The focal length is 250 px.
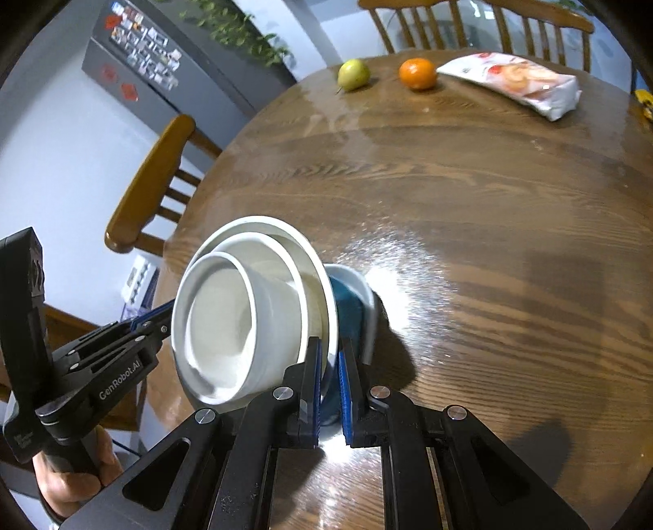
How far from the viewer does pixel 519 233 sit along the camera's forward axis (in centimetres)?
16.9

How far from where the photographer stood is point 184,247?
406mm

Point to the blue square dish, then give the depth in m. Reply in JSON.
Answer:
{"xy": [347, 310], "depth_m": 0.177}

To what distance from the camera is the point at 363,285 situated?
0.19 m

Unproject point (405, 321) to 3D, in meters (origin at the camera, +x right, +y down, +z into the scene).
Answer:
(0.065, 0.034, 0.192)

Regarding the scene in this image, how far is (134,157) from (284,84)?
1129 mm

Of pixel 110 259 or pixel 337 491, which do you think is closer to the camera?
pixel 337 491

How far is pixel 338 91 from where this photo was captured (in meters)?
0.39

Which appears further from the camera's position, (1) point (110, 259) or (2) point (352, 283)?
(1) point (110, 259)

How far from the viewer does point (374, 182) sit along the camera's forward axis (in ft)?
0.85

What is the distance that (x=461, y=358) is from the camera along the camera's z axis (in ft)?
0.53

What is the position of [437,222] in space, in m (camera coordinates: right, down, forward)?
(0.104, -0.052, 0.210)

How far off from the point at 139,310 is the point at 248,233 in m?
1.70

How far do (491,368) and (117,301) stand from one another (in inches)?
80.08

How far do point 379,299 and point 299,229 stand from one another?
129 millimetres

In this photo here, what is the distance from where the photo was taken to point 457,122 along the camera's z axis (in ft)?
0.79

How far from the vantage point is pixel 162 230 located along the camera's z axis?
4.780 feet

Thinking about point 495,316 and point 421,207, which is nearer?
point 495,316
